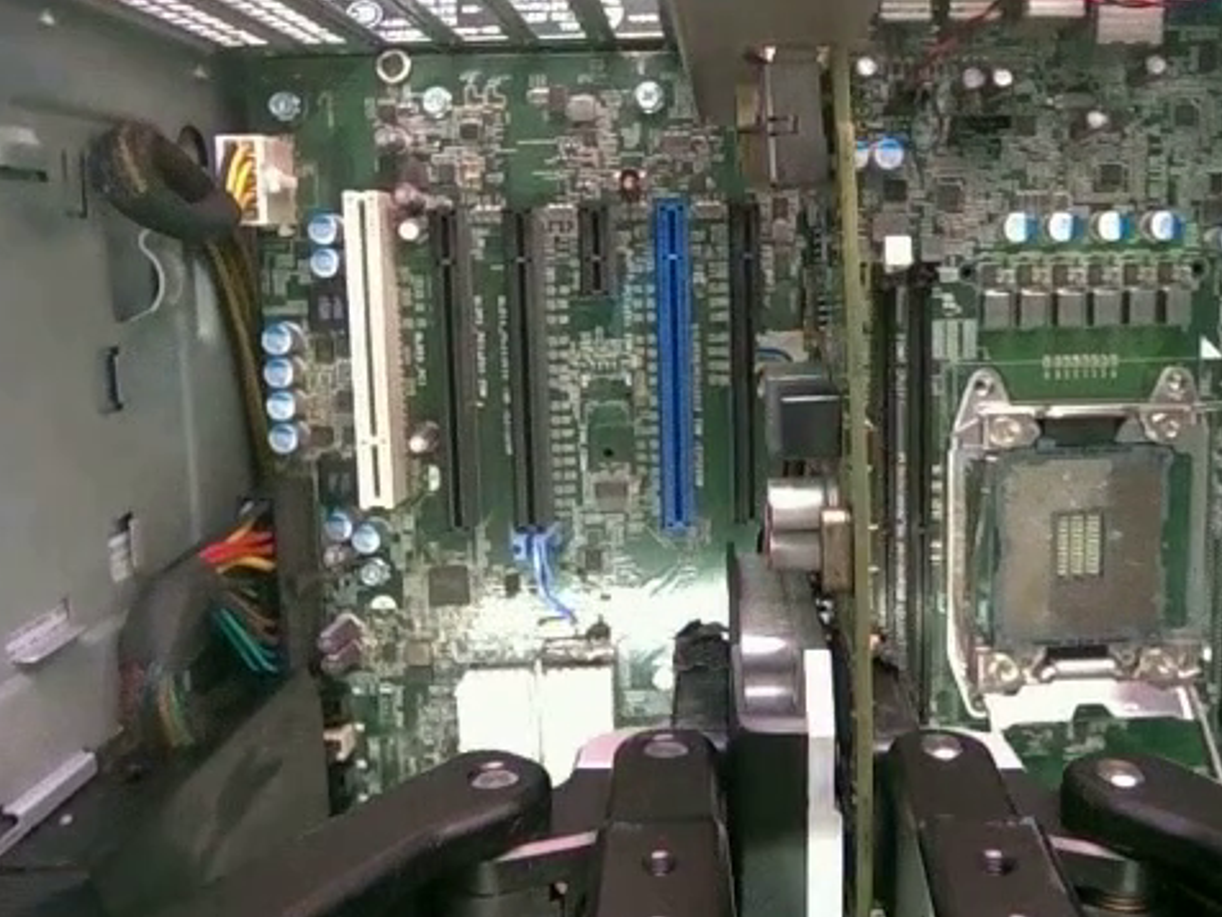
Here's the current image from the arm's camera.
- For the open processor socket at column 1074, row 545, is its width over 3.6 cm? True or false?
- True.
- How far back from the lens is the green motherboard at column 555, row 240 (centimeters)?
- 28.2 cm.
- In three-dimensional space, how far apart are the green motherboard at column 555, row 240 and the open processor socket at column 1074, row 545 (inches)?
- 6.8 in.
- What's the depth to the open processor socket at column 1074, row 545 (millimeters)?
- 293 mm.
